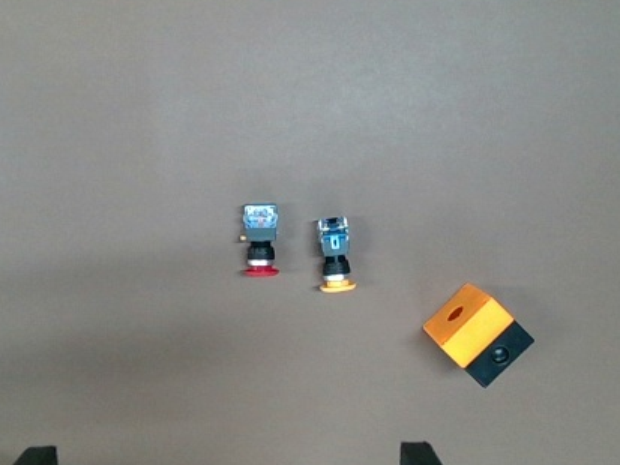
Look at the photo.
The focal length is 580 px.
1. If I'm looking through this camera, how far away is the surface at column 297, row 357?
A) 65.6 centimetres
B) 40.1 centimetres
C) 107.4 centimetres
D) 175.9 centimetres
A
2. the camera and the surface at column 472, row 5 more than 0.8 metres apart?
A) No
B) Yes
A
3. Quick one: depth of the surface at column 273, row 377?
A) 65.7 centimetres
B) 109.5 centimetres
A
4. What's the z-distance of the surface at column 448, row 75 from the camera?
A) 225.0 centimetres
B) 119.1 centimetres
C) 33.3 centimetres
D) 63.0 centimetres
D
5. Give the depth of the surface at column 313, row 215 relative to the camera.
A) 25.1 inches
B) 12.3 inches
A
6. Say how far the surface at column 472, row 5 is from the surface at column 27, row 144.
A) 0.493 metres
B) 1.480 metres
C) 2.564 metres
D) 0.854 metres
A
